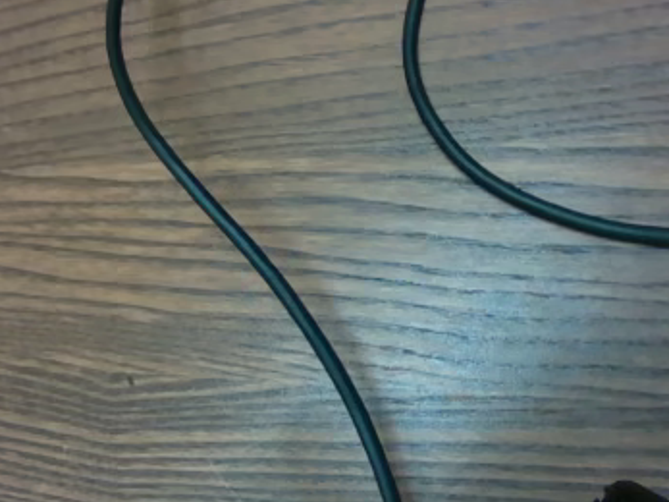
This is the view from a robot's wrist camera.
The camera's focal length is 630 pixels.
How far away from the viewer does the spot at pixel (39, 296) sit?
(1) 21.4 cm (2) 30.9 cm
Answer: (1)
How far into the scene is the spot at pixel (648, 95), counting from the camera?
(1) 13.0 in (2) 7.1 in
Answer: (2)
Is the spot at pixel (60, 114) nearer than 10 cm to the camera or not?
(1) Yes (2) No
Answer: (2)
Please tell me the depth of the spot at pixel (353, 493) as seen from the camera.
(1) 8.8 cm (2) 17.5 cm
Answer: (2)
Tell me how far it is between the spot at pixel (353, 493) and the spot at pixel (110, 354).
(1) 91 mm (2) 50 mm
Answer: (1)
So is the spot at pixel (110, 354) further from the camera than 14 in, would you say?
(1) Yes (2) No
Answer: (2)
